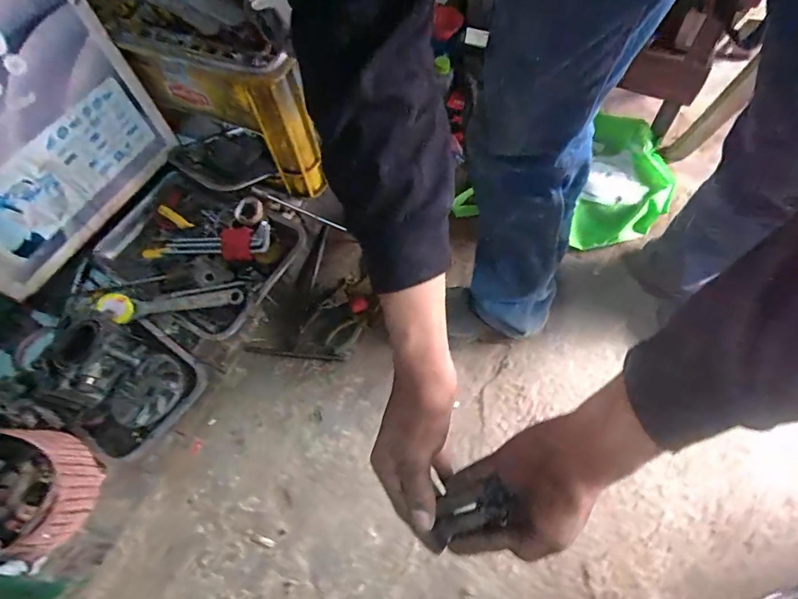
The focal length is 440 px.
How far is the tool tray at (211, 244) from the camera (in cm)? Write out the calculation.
Edges: (119, 220), (262, 302)
Real span ≈ 29.9 cm
Apparent span = √((262 − 119)² + (302 − 220)²) = 165 px
Depth = focal length × real span / apparent span = 440 × 29.9 / 165 = 79.7 cm
